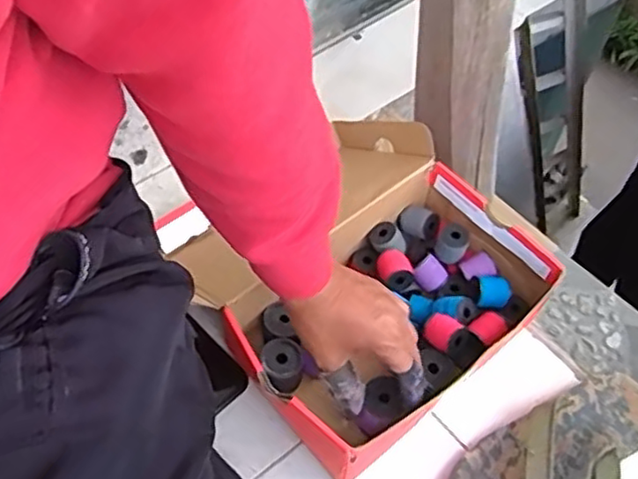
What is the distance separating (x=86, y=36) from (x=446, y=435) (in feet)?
1.84

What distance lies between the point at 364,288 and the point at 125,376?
1.057ft

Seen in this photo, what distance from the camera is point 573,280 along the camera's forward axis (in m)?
1.02

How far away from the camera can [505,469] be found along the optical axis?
66.5 centimetres

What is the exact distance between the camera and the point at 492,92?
0.83 meters

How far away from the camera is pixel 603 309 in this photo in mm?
986

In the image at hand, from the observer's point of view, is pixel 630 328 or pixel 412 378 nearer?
pixel 412 378

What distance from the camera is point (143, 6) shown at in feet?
0.86

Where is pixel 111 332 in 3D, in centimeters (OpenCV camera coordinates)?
(-10.2, 4.5, 33.2)

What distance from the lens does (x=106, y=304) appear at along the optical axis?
1.135 ft

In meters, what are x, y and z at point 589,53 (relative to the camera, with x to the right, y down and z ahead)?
(0.828, -0.570, 2.051)

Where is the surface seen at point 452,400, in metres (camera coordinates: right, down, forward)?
(0.144, 0.174, 0.724)

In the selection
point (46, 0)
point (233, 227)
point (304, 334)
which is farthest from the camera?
point (304, 334)

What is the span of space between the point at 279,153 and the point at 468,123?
0.52 metres

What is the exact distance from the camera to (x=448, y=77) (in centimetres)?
81.2

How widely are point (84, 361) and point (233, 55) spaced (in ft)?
0.51

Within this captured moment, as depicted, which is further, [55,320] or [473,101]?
[473,101]

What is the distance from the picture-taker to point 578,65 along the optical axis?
2061mm

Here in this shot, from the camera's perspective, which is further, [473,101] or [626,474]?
[473,101]

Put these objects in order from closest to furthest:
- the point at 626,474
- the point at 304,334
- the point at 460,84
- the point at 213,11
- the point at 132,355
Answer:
the point at 213,11, the point at 132,355, the point at 304,334, the point at 626,474, the point at 460,84

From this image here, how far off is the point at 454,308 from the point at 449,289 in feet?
0.13

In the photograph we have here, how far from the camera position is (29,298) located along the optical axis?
33.7cm

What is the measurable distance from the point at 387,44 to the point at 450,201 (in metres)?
0.40
